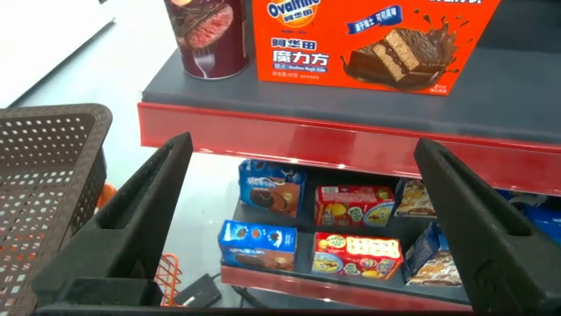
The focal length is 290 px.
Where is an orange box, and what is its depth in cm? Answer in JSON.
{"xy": [387, 45], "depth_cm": 22.5}
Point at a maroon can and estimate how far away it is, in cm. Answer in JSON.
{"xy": [207, 20], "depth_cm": 23.2}
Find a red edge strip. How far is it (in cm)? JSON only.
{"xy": [371, 298], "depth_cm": 52.8}
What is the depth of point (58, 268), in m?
0.068
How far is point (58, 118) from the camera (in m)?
0.322
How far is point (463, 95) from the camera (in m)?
0.253
